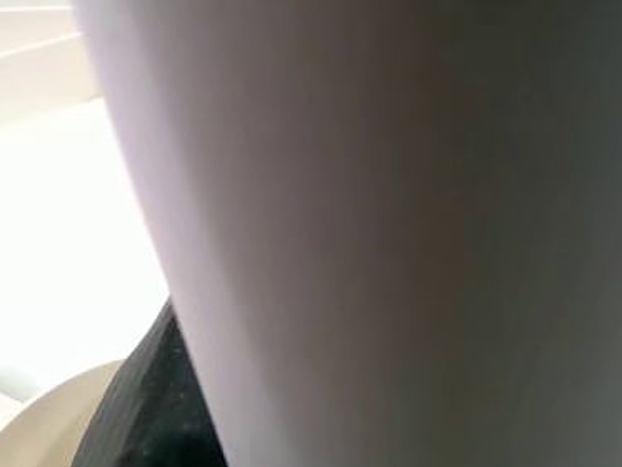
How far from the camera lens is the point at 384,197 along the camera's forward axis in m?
0.050

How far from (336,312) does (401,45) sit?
0.91 inches

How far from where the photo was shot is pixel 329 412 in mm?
63

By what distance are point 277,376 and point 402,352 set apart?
0.012 meters

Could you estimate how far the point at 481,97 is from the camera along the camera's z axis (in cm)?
4.6

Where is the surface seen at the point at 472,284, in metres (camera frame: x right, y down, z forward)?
(0.013, 0.004, 0.054)

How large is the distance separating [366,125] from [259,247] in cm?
1.5

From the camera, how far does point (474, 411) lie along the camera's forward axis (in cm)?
6.1

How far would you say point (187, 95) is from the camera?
0.052 metres

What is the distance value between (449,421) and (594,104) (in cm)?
3.1

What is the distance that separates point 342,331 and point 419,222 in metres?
0.012

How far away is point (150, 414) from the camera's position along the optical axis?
0.066 meters

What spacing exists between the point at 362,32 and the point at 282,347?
0.095ft

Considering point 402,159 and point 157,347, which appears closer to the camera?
point 402,159

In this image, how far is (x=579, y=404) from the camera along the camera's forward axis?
61 mm

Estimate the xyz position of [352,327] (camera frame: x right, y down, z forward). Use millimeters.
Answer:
(4, 8, 57)

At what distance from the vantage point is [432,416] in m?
0.062

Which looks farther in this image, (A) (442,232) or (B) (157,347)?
(B) (157,347)

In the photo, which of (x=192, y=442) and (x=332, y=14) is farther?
(x=192, y=442)

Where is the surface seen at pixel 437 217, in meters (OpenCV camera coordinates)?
(0.010, -0.001, 0.051)

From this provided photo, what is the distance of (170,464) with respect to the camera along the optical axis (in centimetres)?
6.4
